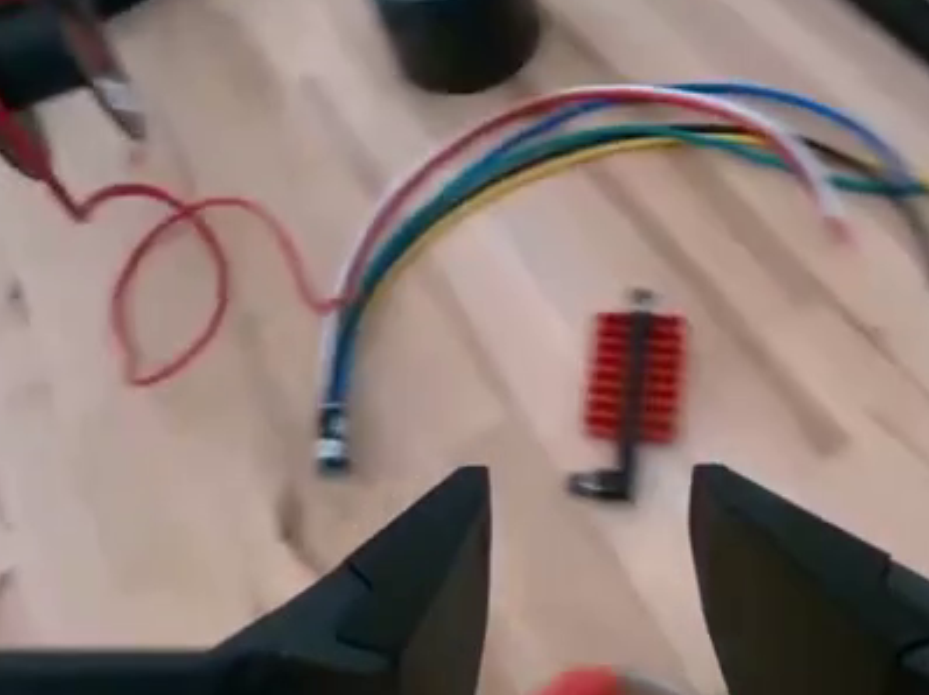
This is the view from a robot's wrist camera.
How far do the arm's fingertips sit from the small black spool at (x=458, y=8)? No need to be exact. 15in.
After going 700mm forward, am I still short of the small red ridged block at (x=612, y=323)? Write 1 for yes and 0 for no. 0
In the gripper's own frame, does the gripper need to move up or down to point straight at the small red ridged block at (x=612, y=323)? Down.
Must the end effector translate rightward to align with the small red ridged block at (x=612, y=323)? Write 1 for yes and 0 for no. 1
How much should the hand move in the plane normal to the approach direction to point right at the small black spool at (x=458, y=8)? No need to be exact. Left: 2in, up: 4in.
